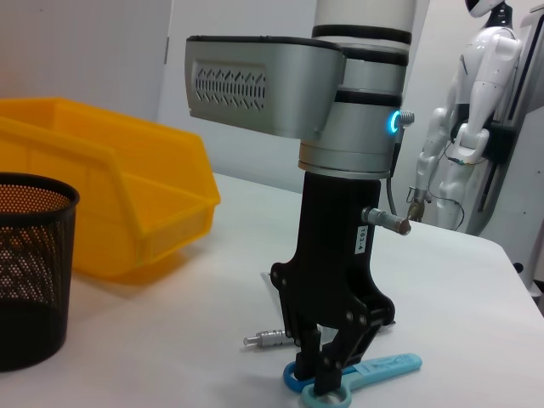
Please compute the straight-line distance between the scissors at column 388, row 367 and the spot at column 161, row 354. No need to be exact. 17 centimeters
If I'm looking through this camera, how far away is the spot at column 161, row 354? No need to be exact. 37 centimeters
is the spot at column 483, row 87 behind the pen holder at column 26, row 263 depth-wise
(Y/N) Y
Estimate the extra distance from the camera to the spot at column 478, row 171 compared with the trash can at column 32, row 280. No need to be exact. 161 centimeters
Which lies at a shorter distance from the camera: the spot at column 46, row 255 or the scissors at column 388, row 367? the spot at column 46, row 255
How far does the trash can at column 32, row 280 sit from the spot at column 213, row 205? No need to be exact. 23 centimeters
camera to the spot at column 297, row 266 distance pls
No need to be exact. 31 centimeters
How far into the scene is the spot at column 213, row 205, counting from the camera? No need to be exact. 52 centimeters
